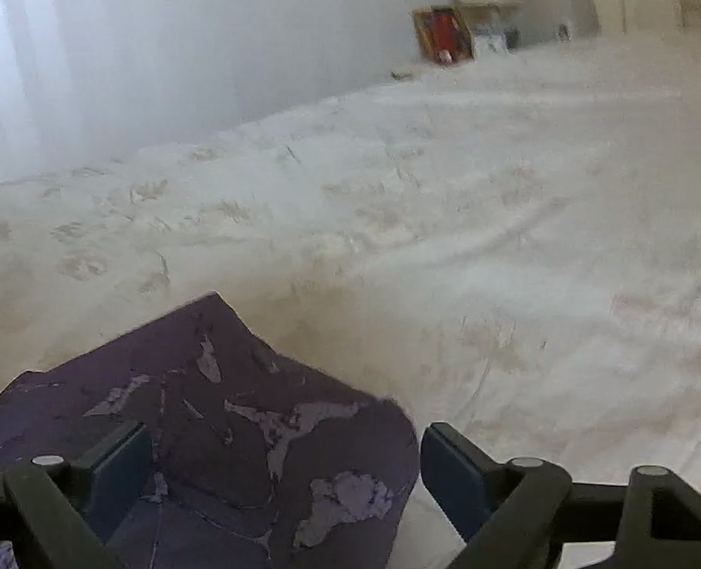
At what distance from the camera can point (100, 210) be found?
586mm

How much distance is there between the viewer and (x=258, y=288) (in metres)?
0.416

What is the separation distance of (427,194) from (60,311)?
33.7 cm

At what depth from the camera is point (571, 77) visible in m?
0.878

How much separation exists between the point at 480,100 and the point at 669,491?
2.615 ft

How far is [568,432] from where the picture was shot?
27.0 centimetres

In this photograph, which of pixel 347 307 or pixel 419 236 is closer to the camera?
pixel 347 307

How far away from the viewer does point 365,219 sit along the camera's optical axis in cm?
49.8

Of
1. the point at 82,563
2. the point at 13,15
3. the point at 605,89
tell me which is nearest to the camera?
the point at 82,563

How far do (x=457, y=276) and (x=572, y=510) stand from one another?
0.325m

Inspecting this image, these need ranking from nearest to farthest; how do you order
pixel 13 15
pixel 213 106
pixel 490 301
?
pixel 490 301 → pixel 13 15 → pixel 213 106

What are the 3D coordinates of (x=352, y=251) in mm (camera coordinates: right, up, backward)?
(1, 26, -452)

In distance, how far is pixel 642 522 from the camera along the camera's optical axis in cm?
7.5

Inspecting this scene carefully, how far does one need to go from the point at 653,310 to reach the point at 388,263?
195 millimetres

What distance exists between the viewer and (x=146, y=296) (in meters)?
0.421

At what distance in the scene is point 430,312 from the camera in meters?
0.371

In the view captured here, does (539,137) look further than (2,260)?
Yes

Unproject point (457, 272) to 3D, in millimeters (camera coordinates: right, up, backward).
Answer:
(76, 9, -407)

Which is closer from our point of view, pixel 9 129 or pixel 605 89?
pixel 605 89

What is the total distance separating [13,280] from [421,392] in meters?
0.393

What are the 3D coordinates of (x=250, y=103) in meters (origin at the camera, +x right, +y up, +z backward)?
(-0.268, 0.500, -1.519)

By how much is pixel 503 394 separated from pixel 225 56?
1.383 metres

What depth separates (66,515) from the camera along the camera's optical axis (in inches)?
2.76
